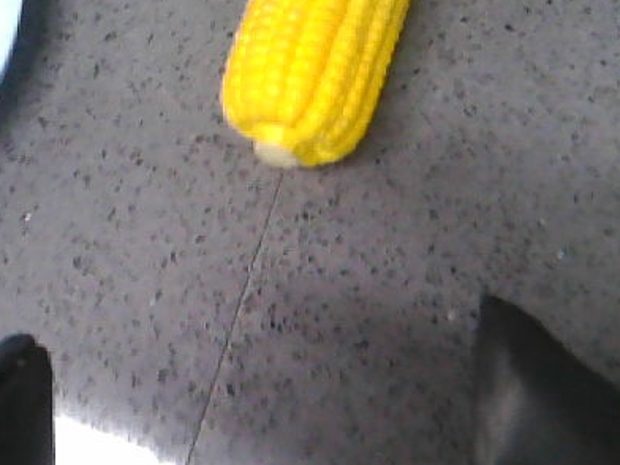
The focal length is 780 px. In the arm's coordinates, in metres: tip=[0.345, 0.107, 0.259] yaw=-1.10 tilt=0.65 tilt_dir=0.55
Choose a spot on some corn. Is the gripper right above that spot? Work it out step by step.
Corn: at (318, 29)
Spot straight below the gripper: (298, 396)
Offset right in the picture ≈ 0.011 m
Offset up in the picture ≈ 0.103 m
Picture right, in the arm's axes = (cos(yaw), sin(yaw)) = (cos(-1.10), sin(-1.10)) = (0.454, -0.891)
Picture up, in the arm's axes = (-sin(yaw), cos(yaw)) = (0.891, 0.454)
Move = offset right × picture right + offset up × picture up = 0.011 × (0.454, -0.891) + 0.103 × (0.891, 0.454) = (0.097, 0.037) m
Goal = tip + move = (0.345, 0.107) + (0.097, 0.037) = (0.442, 0.144) m
Length of the move = √(0.097² + 0.037²) = 0.104 m
Lined up (within 0.02 m)? 0.104 ≥ 0.02, so no
